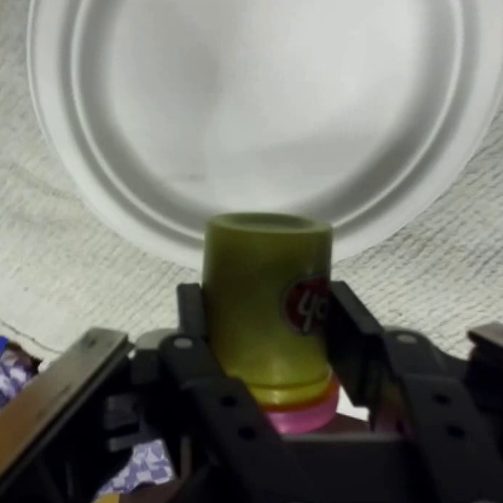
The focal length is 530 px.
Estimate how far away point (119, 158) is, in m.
0.224
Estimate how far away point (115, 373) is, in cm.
11.3
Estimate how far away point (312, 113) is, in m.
0.213
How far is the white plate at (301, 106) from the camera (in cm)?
20.4
